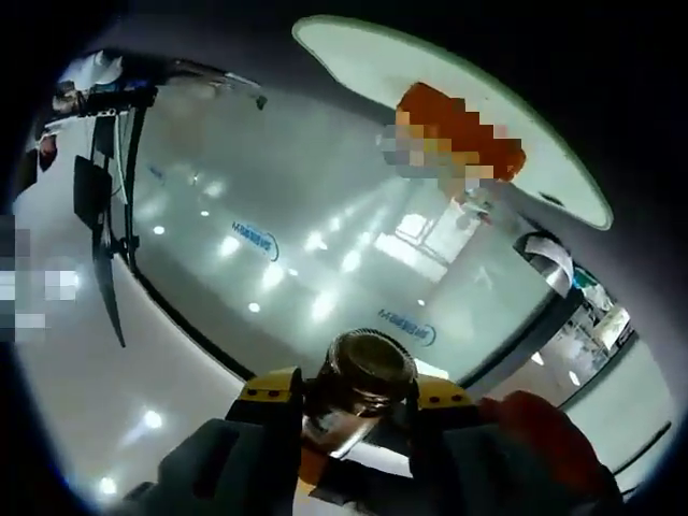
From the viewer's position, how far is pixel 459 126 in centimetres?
13.1

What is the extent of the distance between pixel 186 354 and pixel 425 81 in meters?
1.754

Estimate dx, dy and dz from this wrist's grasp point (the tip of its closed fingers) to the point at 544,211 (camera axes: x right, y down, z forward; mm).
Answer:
(282, -138, 131)

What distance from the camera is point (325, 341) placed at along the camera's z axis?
92.6 cm

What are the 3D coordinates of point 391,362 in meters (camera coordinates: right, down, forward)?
(0.014, 0.041, 0.087)

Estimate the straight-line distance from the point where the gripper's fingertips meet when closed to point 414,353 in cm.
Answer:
80.1

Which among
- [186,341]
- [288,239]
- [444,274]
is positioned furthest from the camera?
[186,341]

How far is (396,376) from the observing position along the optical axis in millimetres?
81

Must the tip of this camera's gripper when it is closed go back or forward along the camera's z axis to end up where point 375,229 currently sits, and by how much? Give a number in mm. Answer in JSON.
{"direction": "forward", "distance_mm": 561}

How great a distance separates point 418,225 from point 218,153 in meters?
0.806

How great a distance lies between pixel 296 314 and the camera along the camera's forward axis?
2.973ft

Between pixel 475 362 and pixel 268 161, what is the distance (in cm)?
110.9

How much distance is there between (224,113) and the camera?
0.635m

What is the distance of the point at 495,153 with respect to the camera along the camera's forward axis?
0.132m

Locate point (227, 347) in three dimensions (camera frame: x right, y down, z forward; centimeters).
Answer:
(-81.3, 52.6, 119.7)

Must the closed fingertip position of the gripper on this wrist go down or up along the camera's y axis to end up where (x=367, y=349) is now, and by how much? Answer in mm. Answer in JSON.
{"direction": "up", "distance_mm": 20}

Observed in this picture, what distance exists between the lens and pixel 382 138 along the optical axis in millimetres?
580

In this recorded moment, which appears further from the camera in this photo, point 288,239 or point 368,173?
point 288,239

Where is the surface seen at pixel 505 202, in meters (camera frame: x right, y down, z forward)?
(0.440, -0.182, 0.550)

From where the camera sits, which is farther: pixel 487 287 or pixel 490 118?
pixel 487 287

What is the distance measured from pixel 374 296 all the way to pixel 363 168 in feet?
1.387

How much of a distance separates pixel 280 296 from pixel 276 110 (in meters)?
0.711

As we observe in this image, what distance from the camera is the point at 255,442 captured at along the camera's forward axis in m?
0.047

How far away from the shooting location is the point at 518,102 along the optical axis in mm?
72

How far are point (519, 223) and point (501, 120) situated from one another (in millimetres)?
617

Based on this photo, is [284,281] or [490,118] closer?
[490,118]

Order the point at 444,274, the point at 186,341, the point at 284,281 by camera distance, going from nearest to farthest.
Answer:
the point at 444,274 < the point at 284,281 < the point at 186,341
